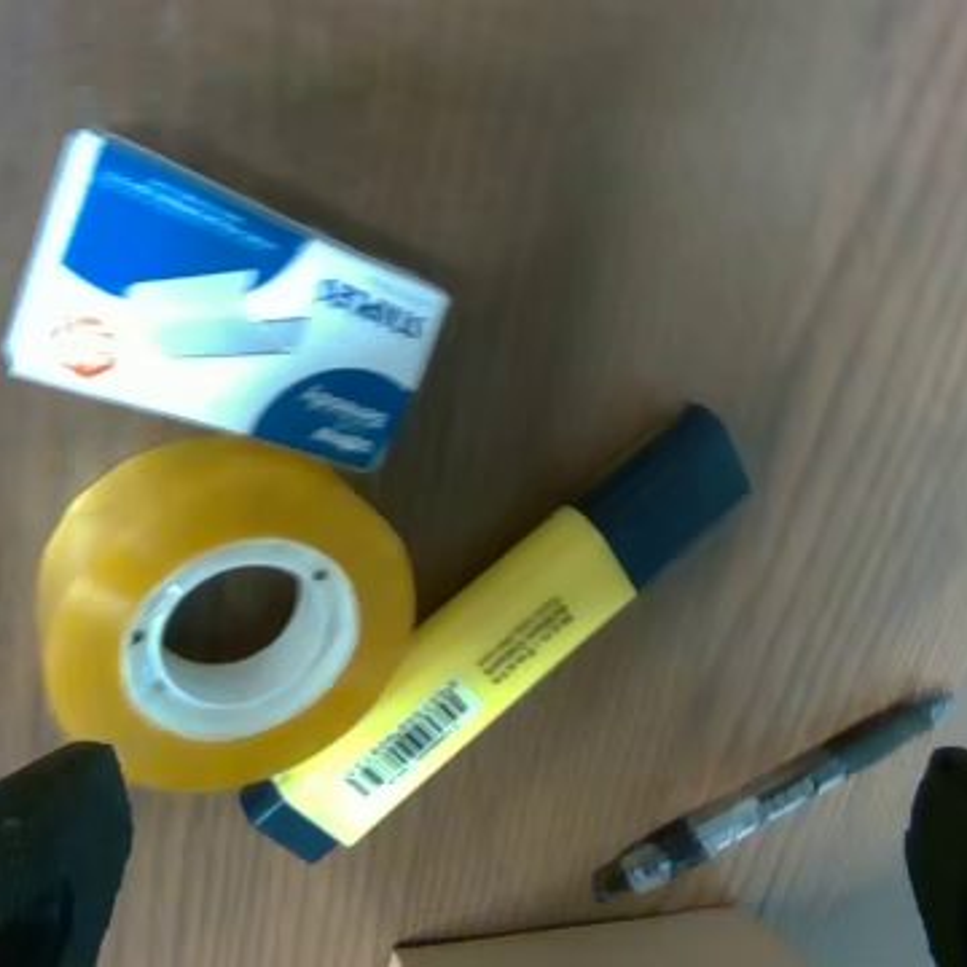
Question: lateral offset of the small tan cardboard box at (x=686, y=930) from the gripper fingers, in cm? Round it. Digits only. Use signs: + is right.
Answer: +5

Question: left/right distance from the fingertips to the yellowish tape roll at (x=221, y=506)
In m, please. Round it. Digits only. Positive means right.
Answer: -0.04

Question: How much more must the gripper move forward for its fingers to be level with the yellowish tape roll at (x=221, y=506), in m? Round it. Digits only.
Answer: 0.04

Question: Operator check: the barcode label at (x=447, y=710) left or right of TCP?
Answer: left

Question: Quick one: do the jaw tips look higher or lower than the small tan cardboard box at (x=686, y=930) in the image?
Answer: higher

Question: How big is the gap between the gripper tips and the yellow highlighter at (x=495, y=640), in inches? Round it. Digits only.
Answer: 3

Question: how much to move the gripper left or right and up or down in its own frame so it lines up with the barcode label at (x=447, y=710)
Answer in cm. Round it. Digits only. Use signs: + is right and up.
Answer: -1, -4

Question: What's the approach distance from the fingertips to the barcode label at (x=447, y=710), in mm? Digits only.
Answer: 57

